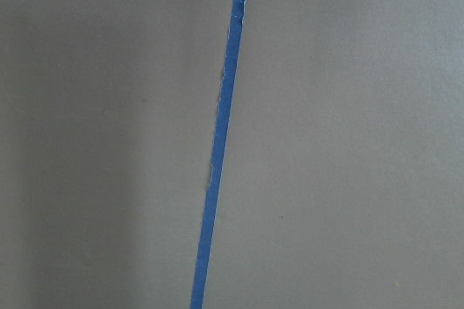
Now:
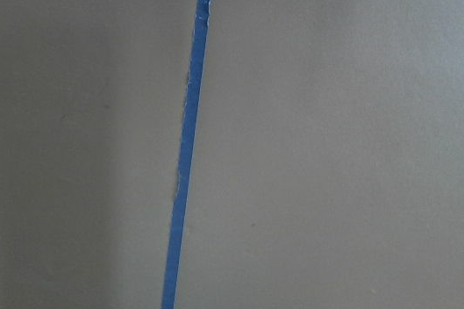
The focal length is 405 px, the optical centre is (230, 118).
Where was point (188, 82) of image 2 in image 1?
[222, 78]
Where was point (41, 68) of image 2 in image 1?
[84, 63]
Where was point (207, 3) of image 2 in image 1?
[242, 2]
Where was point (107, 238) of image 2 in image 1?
[142, 226]
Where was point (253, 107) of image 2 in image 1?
[284, 103]
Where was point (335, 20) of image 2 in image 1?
[365, 20]
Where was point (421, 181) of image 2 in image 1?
[446, 177]
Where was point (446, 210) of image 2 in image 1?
out of view
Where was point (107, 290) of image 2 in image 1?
[141, 276]
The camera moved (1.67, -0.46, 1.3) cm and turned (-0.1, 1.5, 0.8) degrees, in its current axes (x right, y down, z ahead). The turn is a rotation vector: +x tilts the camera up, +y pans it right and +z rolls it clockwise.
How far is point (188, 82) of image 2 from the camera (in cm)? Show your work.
Same point in image 1: (222, 78)
Lens distortion: small
With the camera's turn undone = (222, 78) rotated by (0.1, -1.5, -0.8) degrees = (211, 77)
Parallax in x = 211 − 188 = 23 px
Pixels from centre = 211 − 230 = -19 px
Depth = (focal length × move right − pixels from centre × move ahead) / parallax = (405 × 1.67 − (-19) × 1.3) / 23 = (676.35 − (-24.7)) / 23 = 701.05 / 23 = 30.5 cm
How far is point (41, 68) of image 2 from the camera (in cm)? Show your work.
Same point in image 1: (84, 63)
Lens distortion: small
With the camera's turn undone = (84, 63) rotated by (0.1, -1.5, -0.8) degrees = (71, 64)
Parallax in x = 71 − 41 = 30 px
Pixels from centre = 71 − 230 = -159 px
Depth = (focal length × move right − pixels from centre × move ahead) / parallax = (405 × 1.67 − (-159) × 1.3) / 30 = (676.35 − (-206.7)) / 30 = 883.05 / 30 = 29.4 cm
